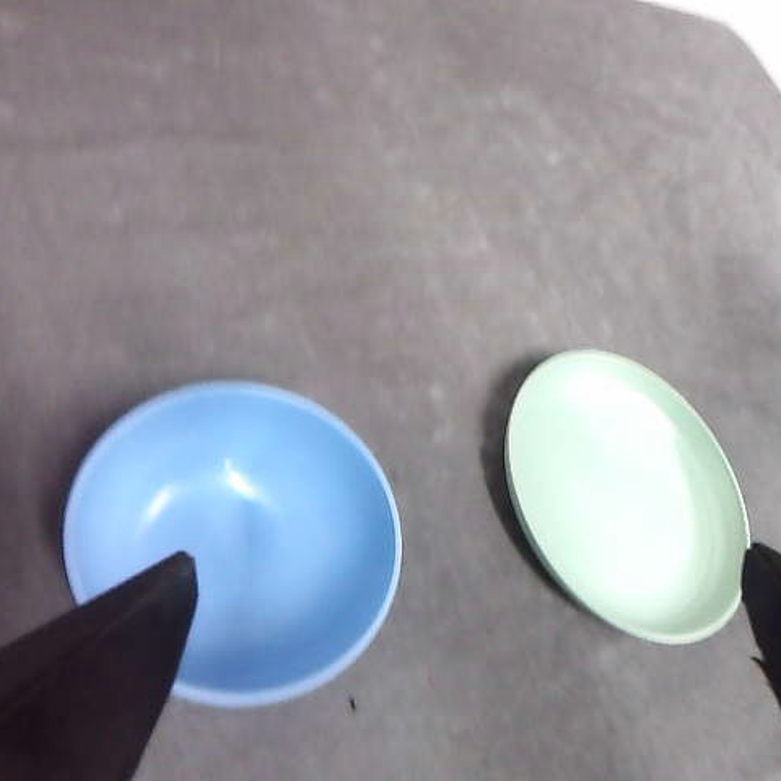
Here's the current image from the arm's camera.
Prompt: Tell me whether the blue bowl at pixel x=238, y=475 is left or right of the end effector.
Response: Going by the photo, left.

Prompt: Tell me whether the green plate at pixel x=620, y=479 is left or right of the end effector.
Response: Going by the photo, right.

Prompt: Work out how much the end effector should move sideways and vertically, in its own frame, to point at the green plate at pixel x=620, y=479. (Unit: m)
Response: Move 0.101 m right and 0.165 m down.

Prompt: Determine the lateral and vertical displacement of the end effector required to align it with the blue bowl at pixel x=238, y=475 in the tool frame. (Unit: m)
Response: It's 0.116 m left and 0.095 m down in the gripper's frame.

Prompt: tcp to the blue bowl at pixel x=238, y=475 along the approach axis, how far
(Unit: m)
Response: That'd be 0.220 m.

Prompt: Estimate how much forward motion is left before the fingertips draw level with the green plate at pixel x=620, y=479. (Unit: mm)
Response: Roughly 353 mm.

